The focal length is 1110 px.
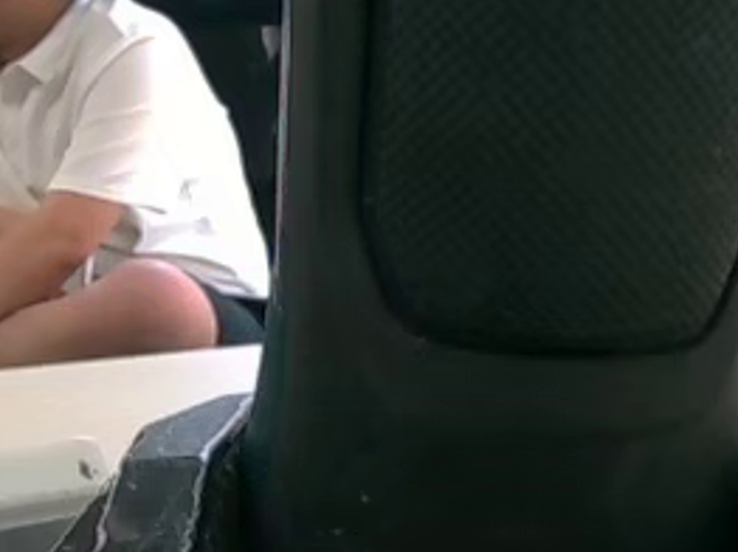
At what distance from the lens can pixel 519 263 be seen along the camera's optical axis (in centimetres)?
6.4

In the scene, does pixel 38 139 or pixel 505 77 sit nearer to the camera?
pixel 505 77

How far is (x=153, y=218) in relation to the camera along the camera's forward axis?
4.290ft

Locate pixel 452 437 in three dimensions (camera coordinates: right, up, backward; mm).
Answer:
(5, -10, -68)

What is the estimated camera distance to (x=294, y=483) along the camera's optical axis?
0.074 metres

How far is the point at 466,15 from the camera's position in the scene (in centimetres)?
6.0

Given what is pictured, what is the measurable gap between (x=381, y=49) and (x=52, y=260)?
1211 millimetres

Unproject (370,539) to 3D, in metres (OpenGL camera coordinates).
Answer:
(0.000, -0.017, -0.072)

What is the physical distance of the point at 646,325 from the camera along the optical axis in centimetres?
6.6

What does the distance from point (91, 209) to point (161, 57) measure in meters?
0.215

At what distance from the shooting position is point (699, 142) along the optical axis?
0.206ft

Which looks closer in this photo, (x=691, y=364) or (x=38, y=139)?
(x=691, y=364)

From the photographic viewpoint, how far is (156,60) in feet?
4.347

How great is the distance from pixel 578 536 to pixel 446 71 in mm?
31

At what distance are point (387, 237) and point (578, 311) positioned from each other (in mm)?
12

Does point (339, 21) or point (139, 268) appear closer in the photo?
point (339, 21)

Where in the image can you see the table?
(38, 409)

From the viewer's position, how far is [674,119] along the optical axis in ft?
0.204
